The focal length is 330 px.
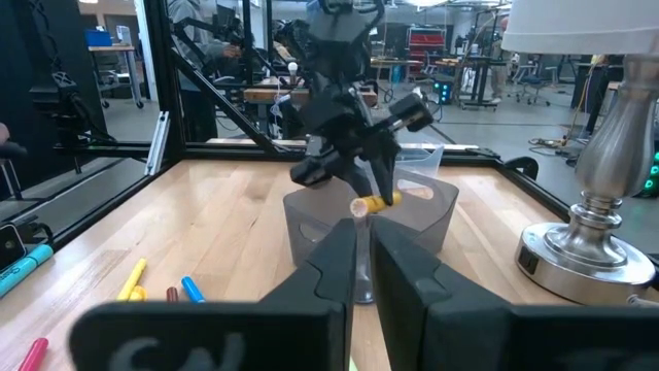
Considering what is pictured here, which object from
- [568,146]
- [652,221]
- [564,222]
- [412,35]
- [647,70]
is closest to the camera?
[647,70]

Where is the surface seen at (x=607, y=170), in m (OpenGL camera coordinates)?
(0.281, 0.015, -0.331)

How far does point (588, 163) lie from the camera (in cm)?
34.4

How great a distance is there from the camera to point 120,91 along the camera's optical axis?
363.6cm

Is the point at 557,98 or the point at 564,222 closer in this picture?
the point at 564,222

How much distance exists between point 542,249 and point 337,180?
0.25 m

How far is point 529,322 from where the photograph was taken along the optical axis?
0.03 metres

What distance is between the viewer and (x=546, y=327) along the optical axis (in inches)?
1.33

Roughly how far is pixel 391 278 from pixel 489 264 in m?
0.40

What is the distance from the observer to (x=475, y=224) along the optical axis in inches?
20.24

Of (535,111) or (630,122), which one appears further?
(535,111)

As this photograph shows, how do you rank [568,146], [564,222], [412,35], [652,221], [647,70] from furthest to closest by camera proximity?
[412,35] > [568,146] > [652,221] > [564,222] > [647,70]

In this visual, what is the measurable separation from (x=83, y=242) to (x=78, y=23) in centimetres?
269.4

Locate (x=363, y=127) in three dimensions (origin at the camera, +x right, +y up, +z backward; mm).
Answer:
(40, 66, -376)

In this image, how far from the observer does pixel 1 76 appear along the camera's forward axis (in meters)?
1.75

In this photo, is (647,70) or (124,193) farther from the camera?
(124,193)

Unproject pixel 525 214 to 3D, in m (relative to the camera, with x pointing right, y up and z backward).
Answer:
(0.327, -0.048, -0.547)

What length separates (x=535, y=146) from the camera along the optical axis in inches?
124.43

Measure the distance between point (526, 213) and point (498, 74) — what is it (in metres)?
4.53

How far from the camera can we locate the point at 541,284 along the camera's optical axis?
0.37m

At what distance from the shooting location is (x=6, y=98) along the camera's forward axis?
177.9cm

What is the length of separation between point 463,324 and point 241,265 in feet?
1.25

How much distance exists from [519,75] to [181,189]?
507.7 centimetres
